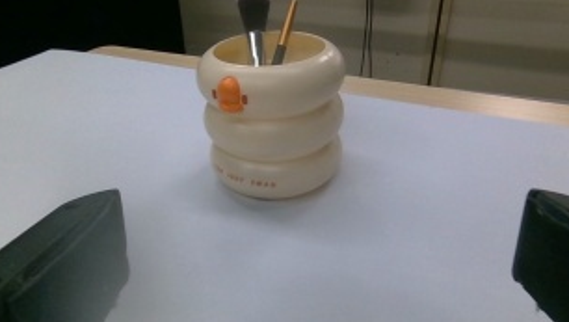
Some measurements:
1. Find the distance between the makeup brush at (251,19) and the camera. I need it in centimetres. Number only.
29.8
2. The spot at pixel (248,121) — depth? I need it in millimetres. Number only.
260
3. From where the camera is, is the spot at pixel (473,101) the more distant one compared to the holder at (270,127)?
Yes
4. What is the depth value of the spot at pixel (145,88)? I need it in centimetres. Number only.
49.1
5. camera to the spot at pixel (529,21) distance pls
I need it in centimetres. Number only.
130.6
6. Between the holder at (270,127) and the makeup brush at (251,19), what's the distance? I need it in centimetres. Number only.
9.2
